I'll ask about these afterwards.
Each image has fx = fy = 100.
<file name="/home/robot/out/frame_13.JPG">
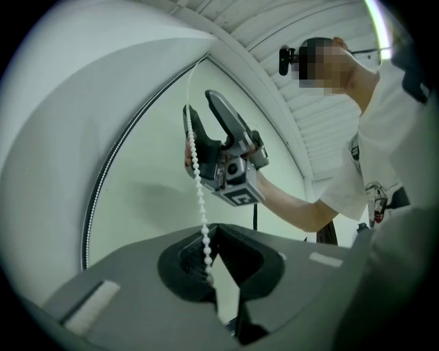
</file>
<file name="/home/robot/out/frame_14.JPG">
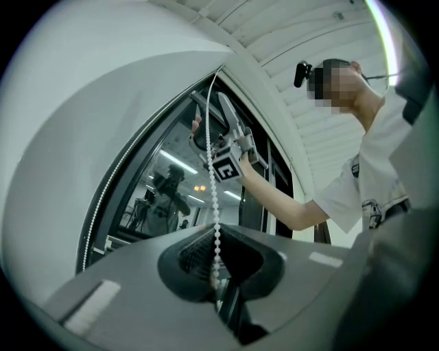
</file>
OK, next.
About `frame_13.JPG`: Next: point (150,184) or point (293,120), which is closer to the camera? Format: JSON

{"estimate": "point (150,184)"}

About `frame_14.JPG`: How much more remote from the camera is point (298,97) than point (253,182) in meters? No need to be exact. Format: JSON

{"estimate_m": 0.72}

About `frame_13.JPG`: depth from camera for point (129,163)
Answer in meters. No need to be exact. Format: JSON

{"estimate_m": 0.21}

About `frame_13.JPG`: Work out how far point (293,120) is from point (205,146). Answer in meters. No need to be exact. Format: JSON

{"estimate_m": 1.92}

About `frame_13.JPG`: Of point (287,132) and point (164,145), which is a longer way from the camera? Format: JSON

{"estimate": "point (287,132)"}

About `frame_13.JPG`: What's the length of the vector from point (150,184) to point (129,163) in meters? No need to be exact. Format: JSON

{"estimate_m": 0.08}

